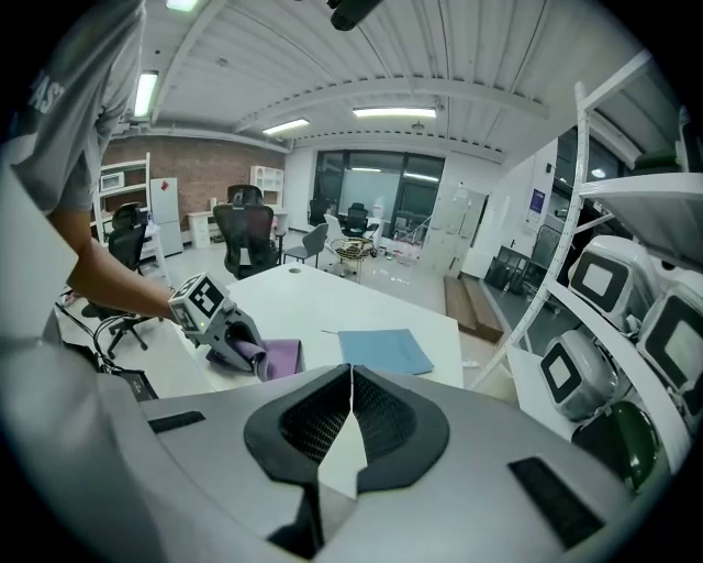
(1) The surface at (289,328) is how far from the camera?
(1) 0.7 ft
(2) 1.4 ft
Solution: 2
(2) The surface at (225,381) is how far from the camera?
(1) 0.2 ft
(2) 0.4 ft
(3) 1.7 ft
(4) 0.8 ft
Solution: 4
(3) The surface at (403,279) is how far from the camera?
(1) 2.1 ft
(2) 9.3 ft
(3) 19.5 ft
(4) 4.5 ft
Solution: 2
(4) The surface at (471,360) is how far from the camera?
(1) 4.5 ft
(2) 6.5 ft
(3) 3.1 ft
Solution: 1
